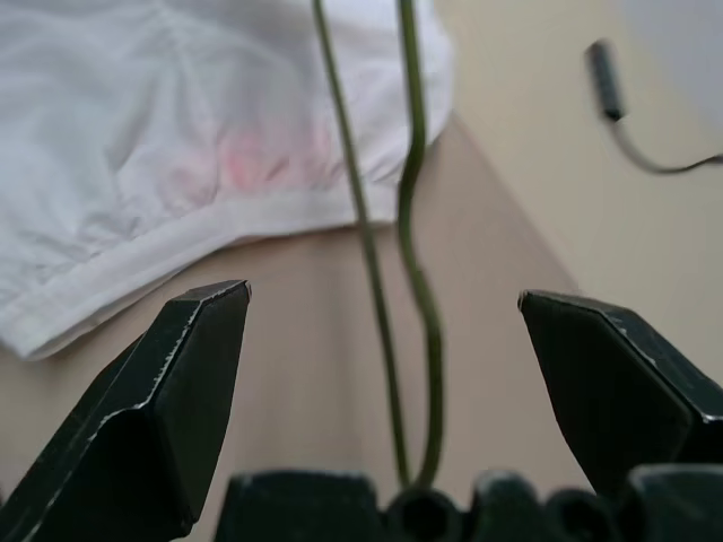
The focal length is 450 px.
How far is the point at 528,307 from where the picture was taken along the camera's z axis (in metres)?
0.099

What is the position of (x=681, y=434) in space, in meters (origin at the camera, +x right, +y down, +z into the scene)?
(0.042, 0.021, 0.057)

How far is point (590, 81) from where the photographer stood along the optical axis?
1.546 ft

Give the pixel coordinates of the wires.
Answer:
[404,226]

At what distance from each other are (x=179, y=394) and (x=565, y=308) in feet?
0.224

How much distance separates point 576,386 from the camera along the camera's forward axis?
0.078m

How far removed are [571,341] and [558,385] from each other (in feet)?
0.033

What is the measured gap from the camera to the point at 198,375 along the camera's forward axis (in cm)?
6.8

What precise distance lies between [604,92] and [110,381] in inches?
21.53

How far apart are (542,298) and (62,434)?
3.39 inches

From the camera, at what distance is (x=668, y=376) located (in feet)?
0.198

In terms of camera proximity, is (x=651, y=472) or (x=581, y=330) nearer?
(x=651, y=472)

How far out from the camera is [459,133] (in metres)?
0.386

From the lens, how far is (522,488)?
5.7cm

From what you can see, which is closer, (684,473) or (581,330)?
(684,473)

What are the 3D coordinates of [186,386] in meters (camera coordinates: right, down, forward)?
(-0.025, 0.017, 0.065)

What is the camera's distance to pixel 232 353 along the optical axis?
0.088 metres
